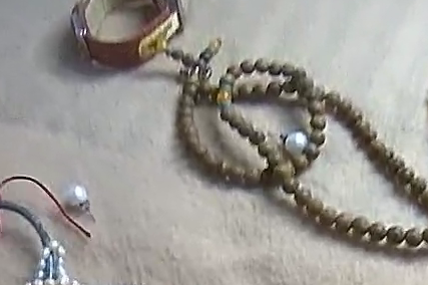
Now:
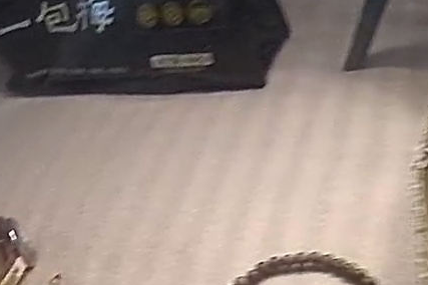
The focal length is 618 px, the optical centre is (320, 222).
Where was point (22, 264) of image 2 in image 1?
[176, 22]
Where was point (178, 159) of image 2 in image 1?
out of view
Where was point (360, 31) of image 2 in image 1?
out of view
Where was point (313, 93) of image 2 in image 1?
out of view
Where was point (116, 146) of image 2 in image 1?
out of view
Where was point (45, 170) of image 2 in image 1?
out of view
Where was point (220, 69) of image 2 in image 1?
out of view
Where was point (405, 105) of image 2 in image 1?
out of view
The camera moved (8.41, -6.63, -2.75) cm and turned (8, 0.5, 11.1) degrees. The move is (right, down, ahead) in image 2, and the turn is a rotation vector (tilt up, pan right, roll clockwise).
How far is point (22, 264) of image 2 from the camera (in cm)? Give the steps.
Match in image 1: (176, 22)
Lens distortion: too large to triangulate
Depth by eye ≈ 32.7 cm
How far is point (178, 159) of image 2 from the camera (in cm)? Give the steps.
Match in image 1: out of view, so can't triangulate
Depth by eye ≈ 37.2 cm
